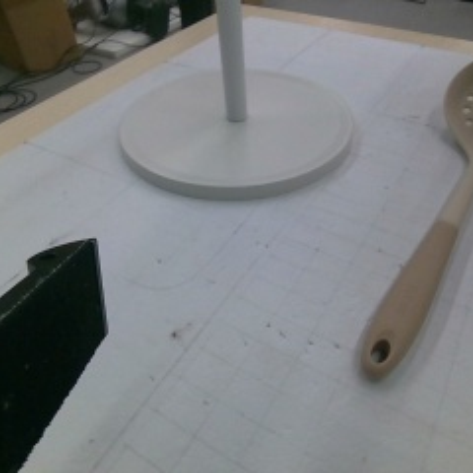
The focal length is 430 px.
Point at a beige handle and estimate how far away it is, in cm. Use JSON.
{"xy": [393, 330], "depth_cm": 22.3}
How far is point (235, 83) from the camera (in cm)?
36.1
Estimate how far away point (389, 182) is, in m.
0.339
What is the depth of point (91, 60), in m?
2.182
